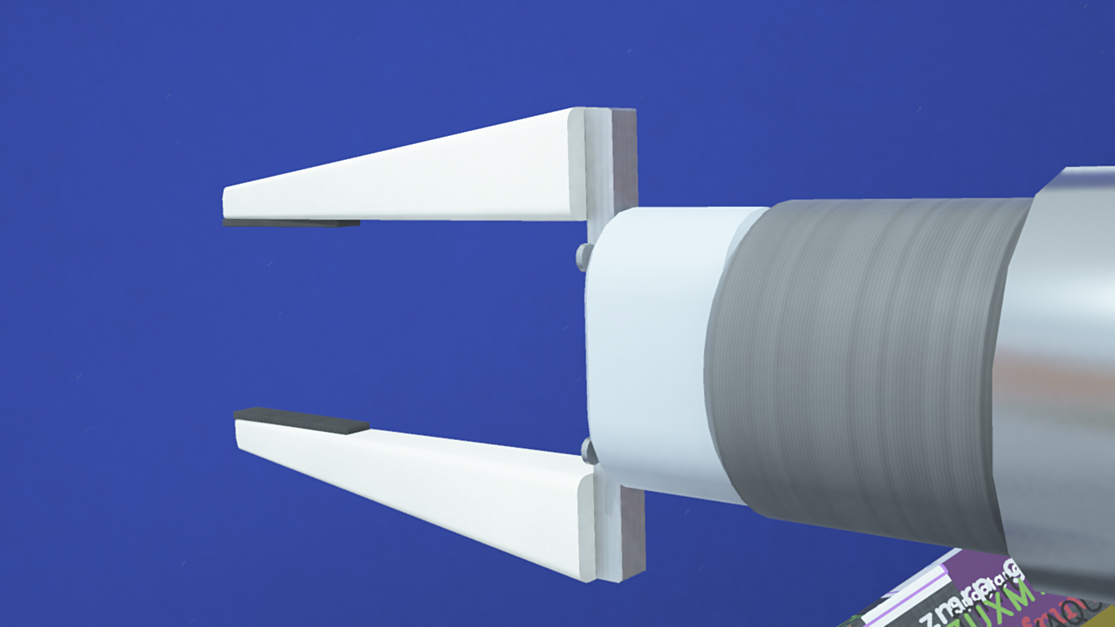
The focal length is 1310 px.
Query: What's the depth to pixel (170, 226) in m? Digits only.
Result: 1.33
Query: What's the depth to pixel (1089, 142) in m? Digits only.
Result: 1.34
Query: What's the depth to pixel (588, 186) in m? Digits only.
Result: 0.23
Query: What's the depth to pixel (577, 370) in m? Digits only.
Result: 1.29
Query: What's the depth to pixel (799, 277) in m? Digits only.
Result: 0.19
Query: What's the depth to pixel (1069, 5) in m? Digits only.
Result: 1.38
Query: I'd like to know the distance between pixel (799, 277) and pixel (1069, 5). Measure in m. Digits only.
Result: 1.33
Query: How far is it from pixel (935, 392) over to pixel (588, 186) in m? Digits only.
Result: 0.08
